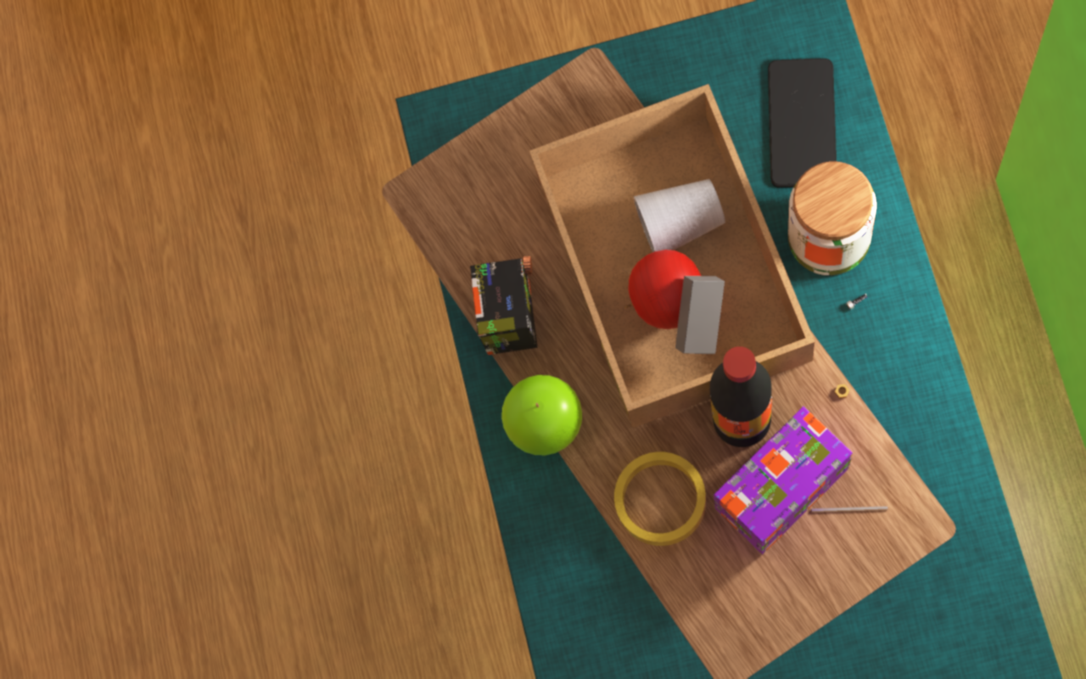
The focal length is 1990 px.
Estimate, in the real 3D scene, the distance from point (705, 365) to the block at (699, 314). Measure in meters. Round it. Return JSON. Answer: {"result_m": 0.1}
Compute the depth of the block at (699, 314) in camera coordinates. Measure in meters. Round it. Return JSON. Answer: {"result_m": 2.0}
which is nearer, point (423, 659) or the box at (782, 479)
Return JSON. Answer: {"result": "box at (782, 479)"}
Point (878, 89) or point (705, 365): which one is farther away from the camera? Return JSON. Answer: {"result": "point (878, 89)"}
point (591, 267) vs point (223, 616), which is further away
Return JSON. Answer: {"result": "point (223, 616)"}
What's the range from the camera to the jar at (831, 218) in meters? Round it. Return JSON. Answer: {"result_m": 2.0}
